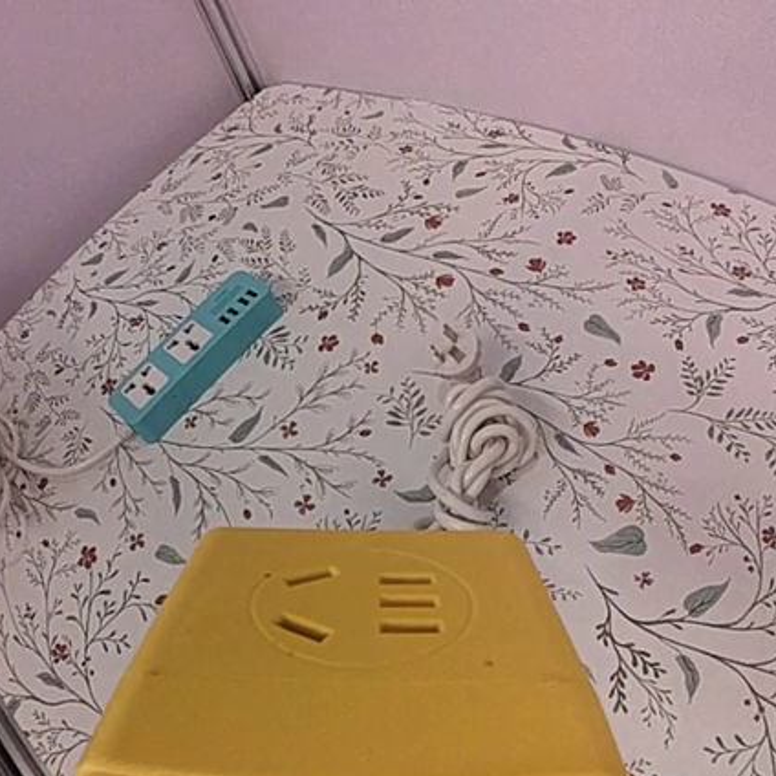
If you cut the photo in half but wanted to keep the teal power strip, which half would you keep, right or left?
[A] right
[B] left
[B]
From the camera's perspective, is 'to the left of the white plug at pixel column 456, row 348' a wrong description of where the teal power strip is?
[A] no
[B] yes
[A]
